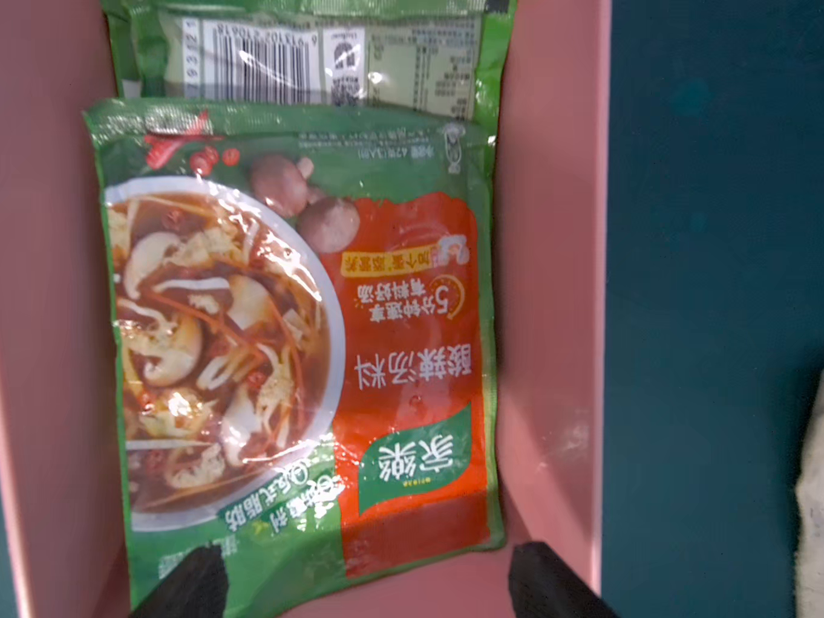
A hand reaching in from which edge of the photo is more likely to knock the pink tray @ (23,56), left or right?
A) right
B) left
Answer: B
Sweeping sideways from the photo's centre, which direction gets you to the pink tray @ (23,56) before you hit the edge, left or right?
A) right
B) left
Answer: B
